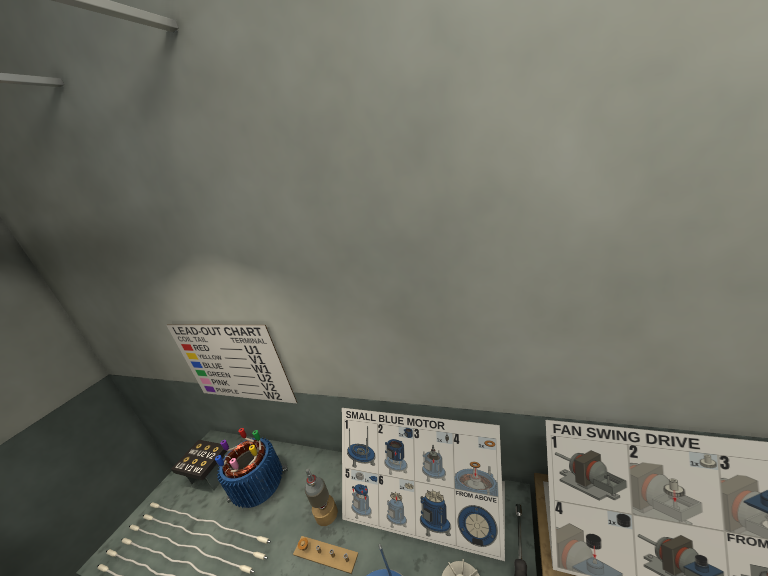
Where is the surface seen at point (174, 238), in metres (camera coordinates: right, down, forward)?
(-0.584, -0.138, 0.890)

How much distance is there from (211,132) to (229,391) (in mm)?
848

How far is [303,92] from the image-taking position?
0.605 m

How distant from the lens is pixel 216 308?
0.968 metres

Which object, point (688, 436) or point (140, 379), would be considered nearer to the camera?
point (688, 436)

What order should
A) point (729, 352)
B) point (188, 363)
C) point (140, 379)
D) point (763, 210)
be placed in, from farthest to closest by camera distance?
point (140, 379) > point (188, 363) > point (729, 352) > point (763, 210)

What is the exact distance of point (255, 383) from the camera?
106.4cm

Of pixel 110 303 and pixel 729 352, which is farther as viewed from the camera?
pixel 110 303

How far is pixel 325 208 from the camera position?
27.57 inches

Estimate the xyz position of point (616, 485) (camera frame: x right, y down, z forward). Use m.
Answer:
(0.457, 0.388, 0.628)

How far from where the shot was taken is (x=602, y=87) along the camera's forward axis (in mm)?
469

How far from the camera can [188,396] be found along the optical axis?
4.111ft

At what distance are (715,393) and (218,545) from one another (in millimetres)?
1245

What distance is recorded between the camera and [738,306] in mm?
538

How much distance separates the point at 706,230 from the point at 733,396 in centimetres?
34.9

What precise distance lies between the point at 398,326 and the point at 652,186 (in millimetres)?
540

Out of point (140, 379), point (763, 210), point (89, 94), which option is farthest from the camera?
point (140, 379)

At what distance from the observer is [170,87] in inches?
27.08

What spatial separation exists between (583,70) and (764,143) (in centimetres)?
26.4

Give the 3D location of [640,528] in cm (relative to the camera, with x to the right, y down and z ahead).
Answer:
(49.0, 45.9, 61.0)

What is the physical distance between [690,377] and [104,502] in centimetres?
206.2

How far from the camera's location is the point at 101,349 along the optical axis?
1314 mm

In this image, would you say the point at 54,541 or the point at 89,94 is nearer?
the point at 89,94
